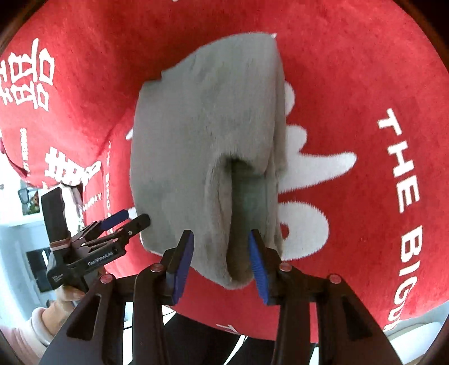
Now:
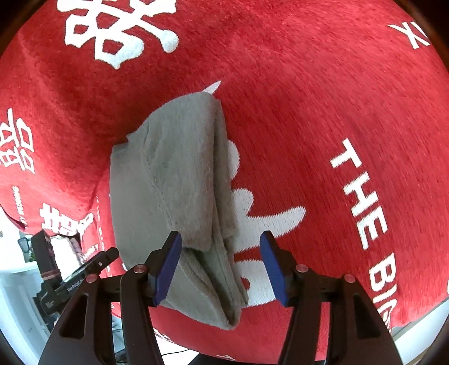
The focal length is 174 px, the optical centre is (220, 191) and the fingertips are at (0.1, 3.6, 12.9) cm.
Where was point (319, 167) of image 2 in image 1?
[368, 124]
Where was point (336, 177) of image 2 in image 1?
[382, 136]
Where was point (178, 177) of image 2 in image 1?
[236, 98]
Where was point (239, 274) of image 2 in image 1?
[279, 218]
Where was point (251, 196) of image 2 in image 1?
[304, 134]
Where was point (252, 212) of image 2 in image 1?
[304, 150]
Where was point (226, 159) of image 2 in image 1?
[283, 96]
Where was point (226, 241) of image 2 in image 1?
[275, 173]
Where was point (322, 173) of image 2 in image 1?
[370, 130]
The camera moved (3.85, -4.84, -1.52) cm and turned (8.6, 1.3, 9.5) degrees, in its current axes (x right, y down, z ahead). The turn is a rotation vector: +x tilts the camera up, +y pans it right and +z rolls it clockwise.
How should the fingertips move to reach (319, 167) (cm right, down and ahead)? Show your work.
Same point in image 1: (368, 124)
Lens distortion: too large to triangulate
Estimated depth ≈ 14.1 cm
Right of the camera ≈ 9.1 cm
Down from the camera ≈ -2.2 cm
From the fingertips = (right, down, depth) − fingertips = (9.1, -2.2, 14.1) − (0.1, 3.6, 12.9) = (9.0, -5.8, 1.2) cm
Between the fingers? no
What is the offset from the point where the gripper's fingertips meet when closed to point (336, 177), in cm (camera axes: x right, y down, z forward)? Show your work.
Same point in image 1: (382, 136)
Lens distortion: too large to triangulate
Estimated depth ≈ 13.3 cm
Right of the camera ≈ 10.7 cm
Down from the camera ≈ -1.3 cm
From the fingertips = (right, down, depth) − fingertips = (10.7, -1.3, 13.3) − (0.1, 3.6, 12.9) = (10.6, -4.9, 0.4) cm
Between the fingers? no
